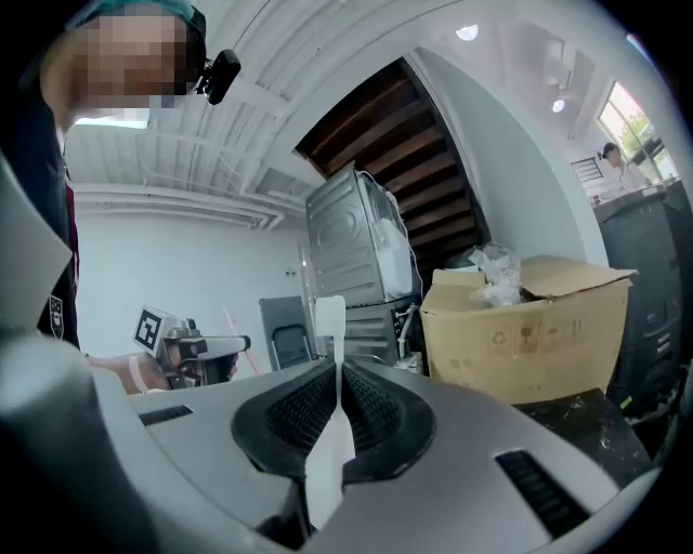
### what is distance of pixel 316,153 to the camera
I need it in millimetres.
The camera is 1416 millimetres from pixel 316,153.

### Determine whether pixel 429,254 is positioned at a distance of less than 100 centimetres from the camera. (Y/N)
N

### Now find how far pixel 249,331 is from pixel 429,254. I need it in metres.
My estimate is 2.641 metres.

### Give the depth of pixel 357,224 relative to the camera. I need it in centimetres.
Maybe 85.7 centimetres.

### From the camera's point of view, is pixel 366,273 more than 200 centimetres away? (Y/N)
N

